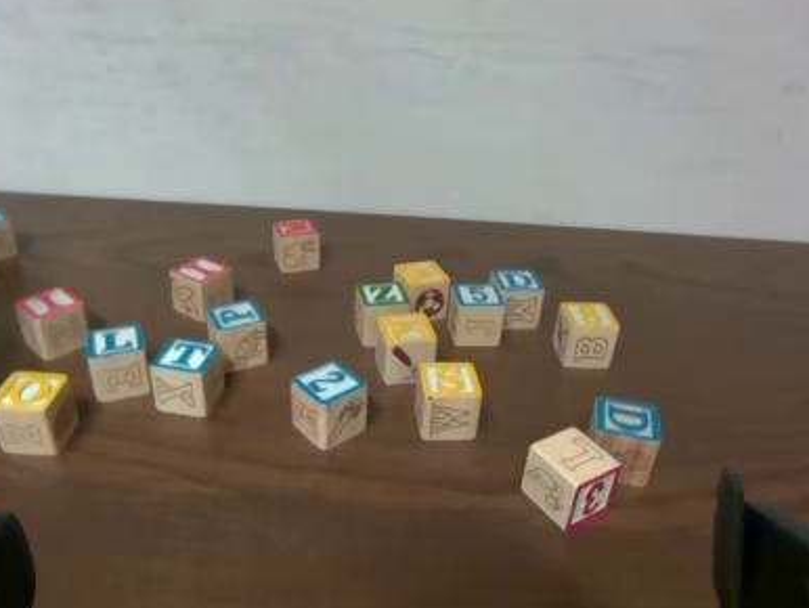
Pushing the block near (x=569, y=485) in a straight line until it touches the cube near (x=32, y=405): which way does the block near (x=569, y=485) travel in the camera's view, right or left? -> left
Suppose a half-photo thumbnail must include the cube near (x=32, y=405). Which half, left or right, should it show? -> left
